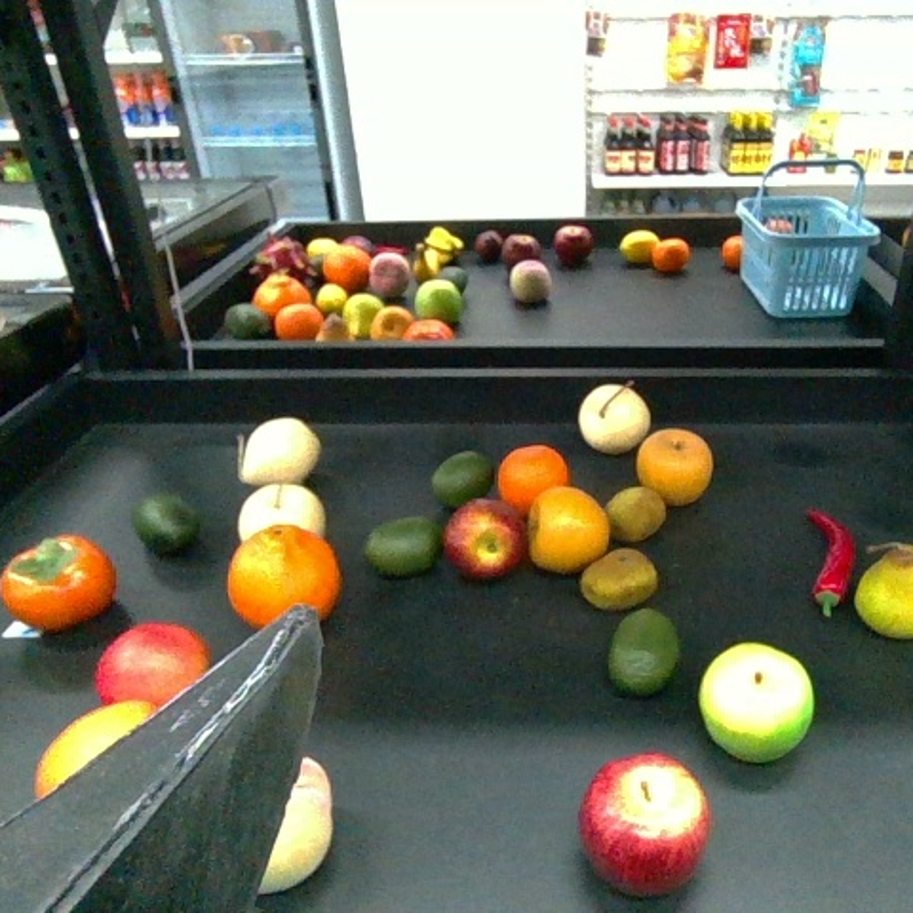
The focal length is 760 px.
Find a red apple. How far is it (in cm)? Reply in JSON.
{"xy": [647, 824], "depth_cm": 45.3}
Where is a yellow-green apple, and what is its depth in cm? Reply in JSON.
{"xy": [756, 702], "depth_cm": 54.4}
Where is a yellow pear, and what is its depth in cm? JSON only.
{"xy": [898, 592], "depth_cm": 65.3}
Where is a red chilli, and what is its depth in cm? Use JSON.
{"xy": [832, 556], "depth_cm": 74.8}
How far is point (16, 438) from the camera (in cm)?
88.2
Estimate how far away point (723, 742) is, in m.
0.553
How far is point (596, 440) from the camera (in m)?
0.934
